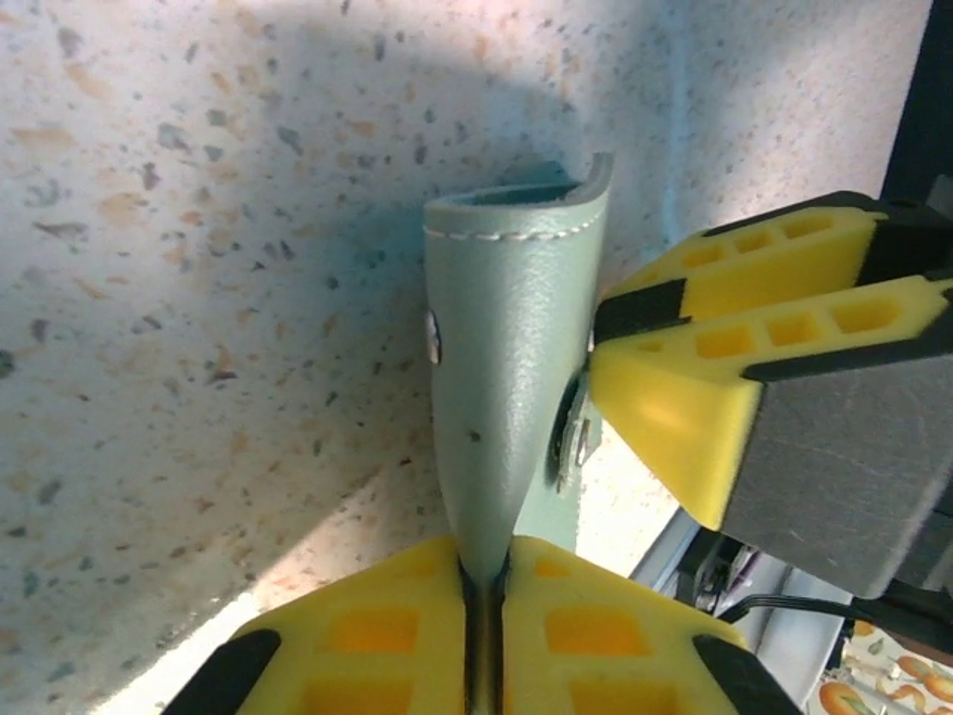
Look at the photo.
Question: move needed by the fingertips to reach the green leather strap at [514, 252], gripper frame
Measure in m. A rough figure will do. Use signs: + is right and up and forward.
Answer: (+0.00, +0.05, +0.00)

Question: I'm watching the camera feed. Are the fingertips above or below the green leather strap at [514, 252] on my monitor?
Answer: below

